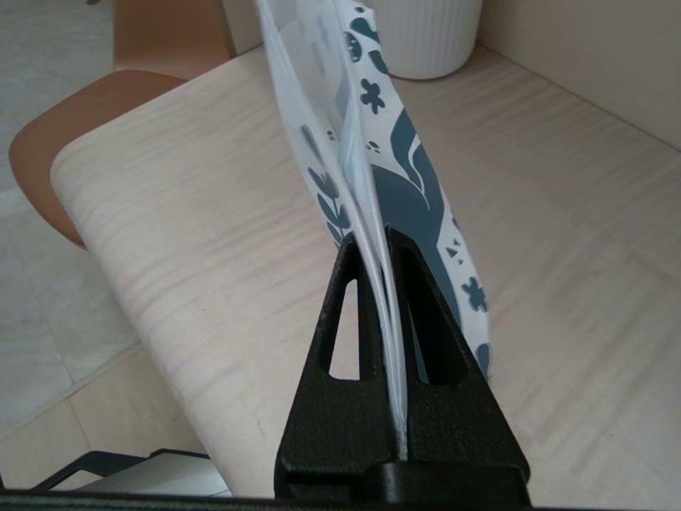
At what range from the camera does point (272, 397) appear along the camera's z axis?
24.0 cm

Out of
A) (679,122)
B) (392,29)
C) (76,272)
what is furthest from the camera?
(76,272)

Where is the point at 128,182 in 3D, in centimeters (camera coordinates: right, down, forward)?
(-15.9, -5.5, 34.0)

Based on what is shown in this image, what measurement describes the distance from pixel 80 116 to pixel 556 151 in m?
0.876

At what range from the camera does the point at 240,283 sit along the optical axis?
28.3 centimetres

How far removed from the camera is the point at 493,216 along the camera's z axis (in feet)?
0.956

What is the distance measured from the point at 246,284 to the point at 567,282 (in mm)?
188

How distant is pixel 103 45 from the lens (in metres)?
1.999

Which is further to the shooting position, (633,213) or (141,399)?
(141,399)

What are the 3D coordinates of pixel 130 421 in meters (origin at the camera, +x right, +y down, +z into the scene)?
(-0.480, 0.380, 1.036)

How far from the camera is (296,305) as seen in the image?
0.271 metres

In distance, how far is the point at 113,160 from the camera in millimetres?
353

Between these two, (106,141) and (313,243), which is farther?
(106,141)

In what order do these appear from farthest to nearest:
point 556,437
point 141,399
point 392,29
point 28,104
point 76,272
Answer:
point 28,104 → point 76,272 → point 141,399 → point 392,29 → point 556,437

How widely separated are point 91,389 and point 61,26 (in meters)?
1.912

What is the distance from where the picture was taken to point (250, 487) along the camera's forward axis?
217mm

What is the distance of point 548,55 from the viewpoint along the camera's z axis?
341 millimetres

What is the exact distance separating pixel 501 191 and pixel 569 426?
15.2cm

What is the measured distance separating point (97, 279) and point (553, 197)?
128.7 centimetres

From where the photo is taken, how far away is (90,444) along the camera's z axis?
3.342 ft

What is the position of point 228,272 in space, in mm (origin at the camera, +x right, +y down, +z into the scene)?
(-71, 10, 288)

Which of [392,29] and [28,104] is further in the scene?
[28,104]

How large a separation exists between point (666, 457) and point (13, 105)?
7.580 ft
